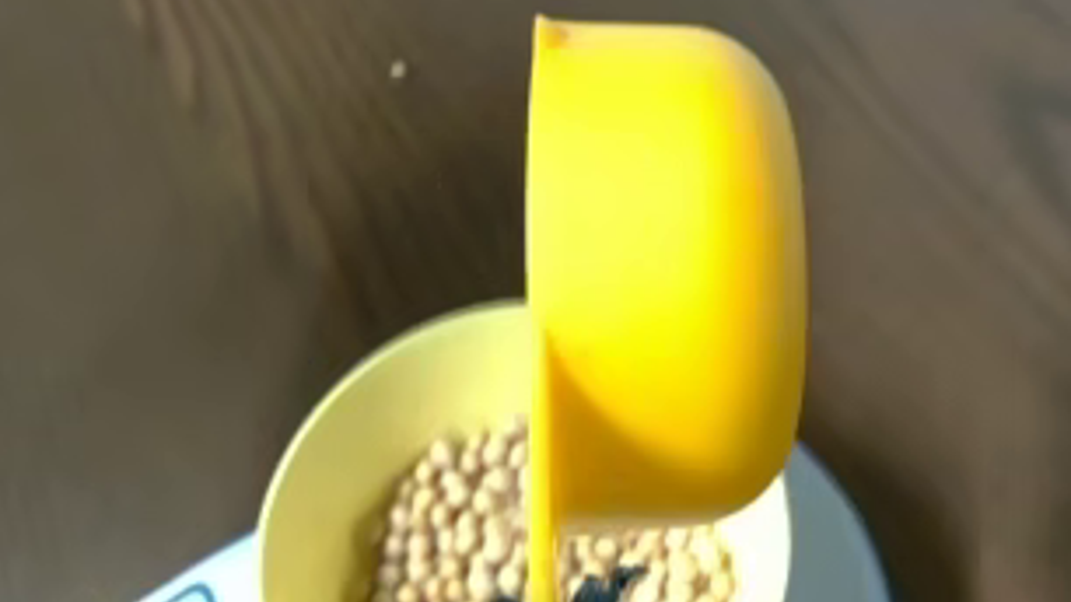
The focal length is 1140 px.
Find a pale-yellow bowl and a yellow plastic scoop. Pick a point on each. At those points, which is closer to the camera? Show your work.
Pale-yellow bowl: pixel (442, 383), depth ≈ 29.3 cm
Yellow plastic scoop: pixel (659, 145), depth ≈ 10.5 cm
Compare the depths: 10.5 < 29.3
Answer: yellow plastic scoop
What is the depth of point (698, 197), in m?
0.103
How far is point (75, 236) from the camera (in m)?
0.435
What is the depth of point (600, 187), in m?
0.104
